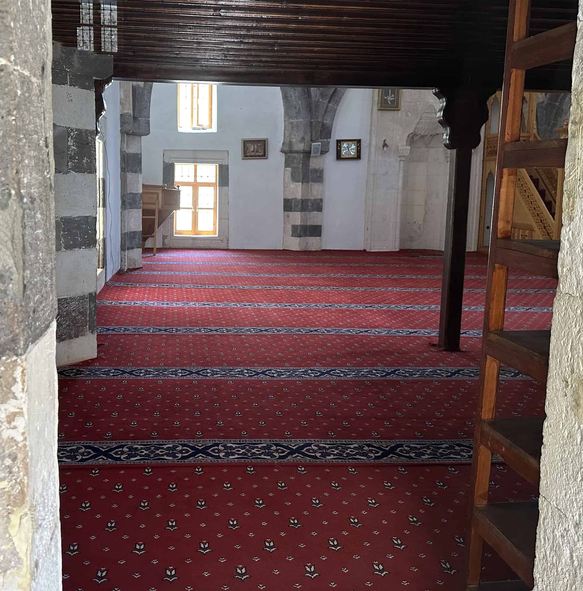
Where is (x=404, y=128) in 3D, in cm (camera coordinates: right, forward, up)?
(233, 1388, 346)

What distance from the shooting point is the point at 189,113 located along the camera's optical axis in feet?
46.6

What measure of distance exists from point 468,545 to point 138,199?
8961 millimetres

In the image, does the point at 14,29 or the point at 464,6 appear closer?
the point at 14,29

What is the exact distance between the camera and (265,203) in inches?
564

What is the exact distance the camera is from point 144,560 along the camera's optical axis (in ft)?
7.41

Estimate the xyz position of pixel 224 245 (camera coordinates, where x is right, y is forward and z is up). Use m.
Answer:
(-1.45, 14.43, 1.08)

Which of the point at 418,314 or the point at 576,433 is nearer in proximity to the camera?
the point at 576,433

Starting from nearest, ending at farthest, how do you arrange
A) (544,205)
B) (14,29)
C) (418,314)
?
1. (14,29)
2. (418,314)
3. (544,205)

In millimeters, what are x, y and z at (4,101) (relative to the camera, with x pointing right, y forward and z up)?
(-436, 1018, 294)

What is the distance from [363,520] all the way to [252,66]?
393 cm

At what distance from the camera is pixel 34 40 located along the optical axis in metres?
1.12

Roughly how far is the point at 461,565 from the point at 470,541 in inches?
11.6

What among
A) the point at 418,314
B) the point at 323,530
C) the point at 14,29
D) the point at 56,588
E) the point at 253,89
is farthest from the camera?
the point at 253,89

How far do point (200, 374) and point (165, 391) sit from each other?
0.44 meters

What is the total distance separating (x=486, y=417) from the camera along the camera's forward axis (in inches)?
80.4

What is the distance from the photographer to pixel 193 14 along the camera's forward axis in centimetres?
412

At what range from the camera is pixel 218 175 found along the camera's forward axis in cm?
1434

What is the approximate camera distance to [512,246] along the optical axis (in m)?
1.89

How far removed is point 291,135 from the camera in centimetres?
1379

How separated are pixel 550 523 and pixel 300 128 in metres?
12.7

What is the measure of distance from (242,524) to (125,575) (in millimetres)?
503
